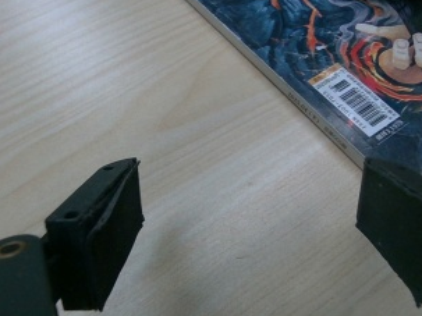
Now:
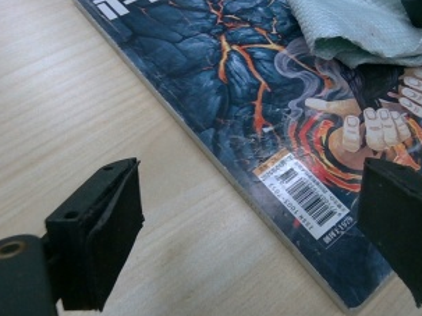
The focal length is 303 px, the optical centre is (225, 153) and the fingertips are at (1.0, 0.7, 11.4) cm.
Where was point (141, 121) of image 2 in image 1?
[197, 43]
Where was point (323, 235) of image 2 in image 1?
[376, 134]
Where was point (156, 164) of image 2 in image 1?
[214, 78]
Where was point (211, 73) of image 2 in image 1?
[264, 1]
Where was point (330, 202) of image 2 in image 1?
[381, 108]
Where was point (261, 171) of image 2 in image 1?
[315, 81]
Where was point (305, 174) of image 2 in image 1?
[357, 85]
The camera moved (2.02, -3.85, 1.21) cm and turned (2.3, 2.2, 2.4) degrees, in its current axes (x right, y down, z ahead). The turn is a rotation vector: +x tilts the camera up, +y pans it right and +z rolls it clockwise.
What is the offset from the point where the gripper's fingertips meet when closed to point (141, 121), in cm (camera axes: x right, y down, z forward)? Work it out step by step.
Match in image 1: (197, 43)
Lens distortion: small
Corrected for the turn = (197, 43) rotated by (-2.3, -2.2, -2.4) degrees = (181, 58)
Parallax in y = 58 - 121 = -63 px
Pixels from centre = 58 - 153 = -95 px
Depth = (focal length * move down - pixels from centre * move ahead) / parallax = (303 * (-3.85) - (-95) * 1.21) / (-63) = (-1166.55 - (-114.95)) / (-63) = -1051.6 / (-63) = 16.7 cm
Right of the camera = (x - centre x) * depth / focal length = (141 - 225) * 16.7 / 303 = -4.6 cm
Down from the camera = (y - centre y) * depth / focal length = (121 - 153) * 16.7 / 303 = -1.8 cm
From the fingertips = (right, down, depth) - fingertips = (-4.6, -1.8, 16.7) - (1.0, 0.7, 11.4) = (-5.6, -2.5, 5.3) cm
Is that point where the fingertips would close? no
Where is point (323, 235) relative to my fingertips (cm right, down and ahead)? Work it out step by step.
Match in image 1: (376, 134)
Lens distortion: small
Corrected for the turn = (376, 134) rotated by (-2.3, -2.2, -2.4) degrees = (361, 140)
Parallax in y = 140 - 235 = -95 px
Pixels from centre = 140 - 153 = -13 px
Depth = (focal length * move down - pixels from centre * move ahead) / parallax = (303 * (-3.85) - (-13) * 1.21) / (-95) = (-1166.55 - (-15.73)) / (-95) = -1150.82 / (-95) = 12.1 cm
Right of the camera = (x - centre x) * depth / focal length = (323 - 225) * 12.1 / 303 = 3.9 cm
Down from the camera = (y - centre y) * depth / focal length = (235 - 153) * 12.1 / 303 = 3.3 cm
From the fingertips = (right, down, depth) - fingertips = (3.9, 3.3, 12.1) - (1.0, 0.7, 11.4) = (2.9, 2.6, 0.7) cm
Is that point where the fingertips would close? no
